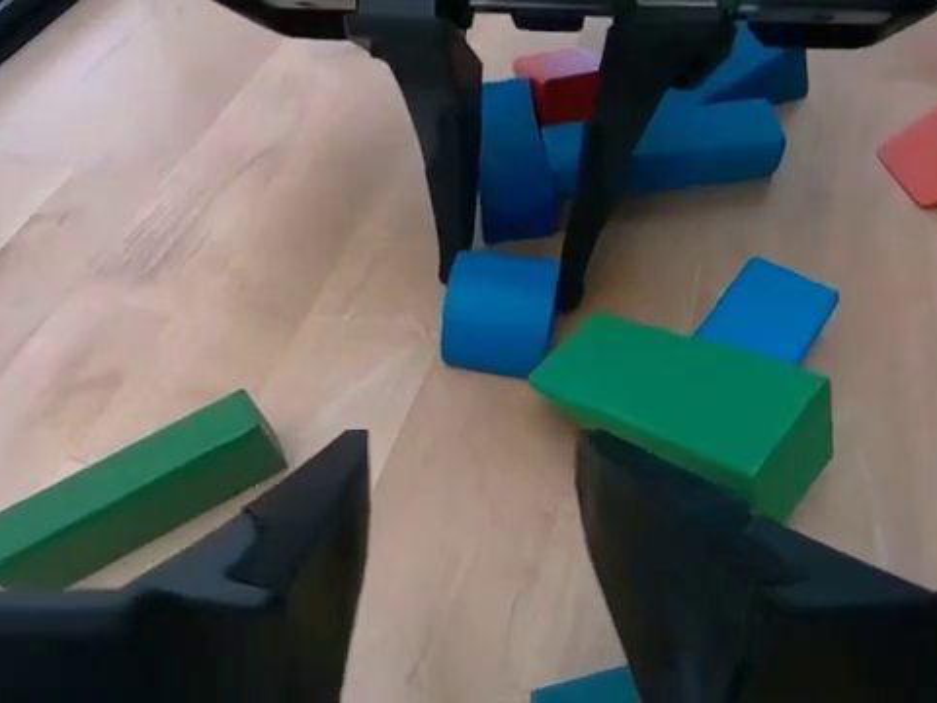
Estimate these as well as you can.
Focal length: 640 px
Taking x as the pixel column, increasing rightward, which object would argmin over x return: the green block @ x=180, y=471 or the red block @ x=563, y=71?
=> the green block
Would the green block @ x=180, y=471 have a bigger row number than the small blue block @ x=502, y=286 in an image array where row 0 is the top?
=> yes
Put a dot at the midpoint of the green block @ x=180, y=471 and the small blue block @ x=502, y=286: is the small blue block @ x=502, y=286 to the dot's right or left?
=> right
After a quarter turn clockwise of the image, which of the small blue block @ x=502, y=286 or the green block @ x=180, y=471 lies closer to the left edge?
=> the green block
